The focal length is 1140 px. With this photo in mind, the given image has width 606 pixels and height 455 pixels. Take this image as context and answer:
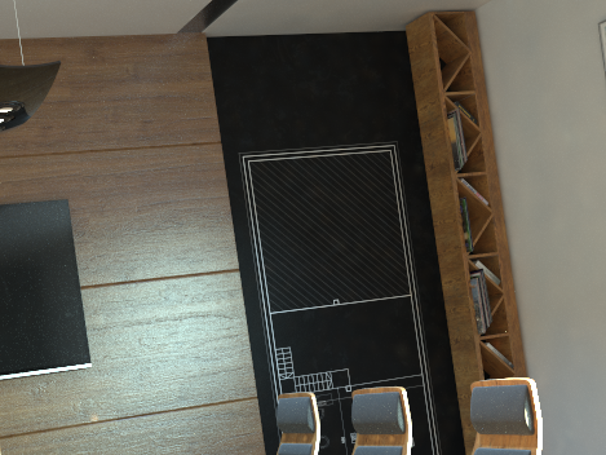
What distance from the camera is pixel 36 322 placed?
7533mm

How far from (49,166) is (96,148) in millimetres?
367

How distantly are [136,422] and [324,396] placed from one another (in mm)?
1545

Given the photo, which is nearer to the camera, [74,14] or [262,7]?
[74,14]

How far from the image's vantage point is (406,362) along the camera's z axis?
8.96 metres

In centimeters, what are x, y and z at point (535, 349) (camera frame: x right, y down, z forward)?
(174, 93, 878)

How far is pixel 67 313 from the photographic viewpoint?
7.64 m

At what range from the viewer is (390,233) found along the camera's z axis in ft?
29.8

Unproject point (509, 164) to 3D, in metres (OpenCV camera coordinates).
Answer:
(1.54, -0.45, 8.93)

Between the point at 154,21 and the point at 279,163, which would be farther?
the point at 279,163

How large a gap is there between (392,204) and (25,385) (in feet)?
10.7

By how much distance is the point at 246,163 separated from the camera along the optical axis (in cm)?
861

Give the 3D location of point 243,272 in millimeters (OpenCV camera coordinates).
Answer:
(-437, 327, 8459)

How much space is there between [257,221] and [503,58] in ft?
7.17

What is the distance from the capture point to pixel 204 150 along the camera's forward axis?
8.37m

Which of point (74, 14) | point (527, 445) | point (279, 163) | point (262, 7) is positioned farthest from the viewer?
point (279, 163)

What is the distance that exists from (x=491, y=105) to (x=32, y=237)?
3667 mm

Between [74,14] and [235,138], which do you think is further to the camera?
[235,138]

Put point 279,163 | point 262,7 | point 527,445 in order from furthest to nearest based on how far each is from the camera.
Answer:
point 279,163 > point 262,7 > point 527,445

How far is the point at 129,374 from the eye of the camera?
7837 millimetres

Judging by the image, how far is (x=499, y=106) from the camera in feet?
29.5

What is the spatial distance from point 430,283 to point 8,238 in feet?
11.2

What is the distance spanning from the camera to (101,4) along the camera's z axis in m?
7.49
